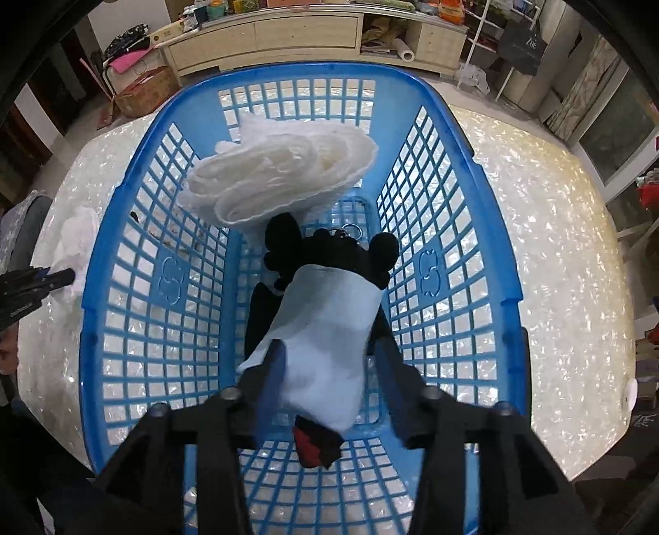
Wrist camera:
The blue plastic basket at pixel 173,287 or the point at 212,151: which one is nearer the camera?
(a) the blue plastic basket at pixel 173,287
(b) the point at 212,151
(a)
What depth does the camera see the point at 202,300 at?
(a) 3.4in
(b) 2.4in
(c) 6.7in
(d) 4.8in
(c)
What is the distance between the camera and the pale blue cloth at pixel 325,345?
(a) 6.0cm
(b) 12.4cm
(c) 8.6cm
(b)
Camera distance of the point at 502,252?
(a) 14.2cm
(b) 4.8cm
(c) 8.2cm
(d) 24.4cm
(c)
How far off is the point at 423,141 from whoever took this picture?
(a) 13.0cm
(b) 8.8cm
(a)
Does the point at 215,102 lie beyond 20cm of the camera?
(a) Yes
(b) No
(b)
